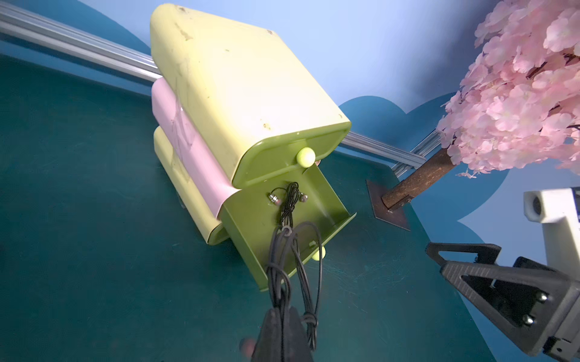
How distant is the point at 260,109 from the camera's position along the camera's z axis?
0.198 metres

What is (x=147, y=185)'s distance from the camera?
337 mm

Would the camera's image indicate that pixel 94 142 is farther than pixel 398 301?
No

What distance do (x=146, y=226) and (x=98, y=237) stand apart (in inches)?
2.14

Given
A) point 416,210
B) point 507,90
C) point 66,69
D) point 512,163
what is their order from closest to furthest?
point 512,163, point 507,90, point 66,69, point 416,210

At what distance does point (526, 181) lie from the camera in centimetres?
53.0

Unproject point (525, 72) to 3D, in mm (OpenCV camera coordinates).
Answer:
(394, -186, 335)

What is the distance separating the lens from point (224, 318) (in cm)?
28.8

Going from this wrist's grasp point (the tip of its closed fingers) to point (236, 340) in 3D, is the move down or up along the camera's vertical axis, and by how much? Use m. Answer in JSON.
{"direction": "down", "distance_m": 0.141}

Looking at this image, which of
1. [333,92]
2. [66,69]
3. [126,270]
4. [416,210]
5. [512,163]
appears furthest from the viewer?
[416,210]

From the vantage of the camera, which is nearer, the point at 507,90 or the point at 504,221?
the point at 507,90

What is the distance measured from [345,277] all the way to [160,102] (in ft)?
1.384

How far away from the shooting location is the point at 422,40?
481 millimetres

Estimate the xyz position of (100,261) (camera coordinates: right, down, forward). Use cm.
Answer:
(-24.1, 8.4, 26.1)

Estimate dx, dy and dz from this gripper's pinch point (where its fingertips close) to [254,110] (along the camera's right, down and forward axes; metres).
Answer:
(-0.031, -0.124, 0.099)

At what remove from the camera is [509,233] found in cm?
53.9

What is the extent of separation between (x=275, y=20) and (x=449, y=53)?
0.450 m

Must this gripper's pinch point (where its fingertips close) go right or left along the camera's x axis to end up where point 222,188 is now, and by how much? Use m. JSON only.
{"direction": "left", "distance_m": 0.075}

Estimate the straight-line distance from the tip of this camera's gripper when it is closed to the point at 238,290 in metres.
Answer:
0.249

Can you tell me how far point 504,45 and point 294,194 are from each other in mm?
444

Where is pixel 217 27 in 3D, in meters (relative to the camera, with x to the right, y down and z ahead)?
(-0.083, -0.184, 0.241)

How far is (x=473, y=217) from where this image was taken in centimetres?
60.5

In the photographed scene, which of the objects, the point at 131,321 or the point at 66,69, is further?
the point at 66,69

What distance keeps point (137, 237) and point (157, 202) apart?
59 mm

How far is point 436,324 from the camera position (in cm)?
45.6

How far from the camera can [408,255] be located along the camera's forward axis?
54.0 centimetres

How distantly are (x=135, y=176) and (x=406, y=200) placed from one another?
658mm
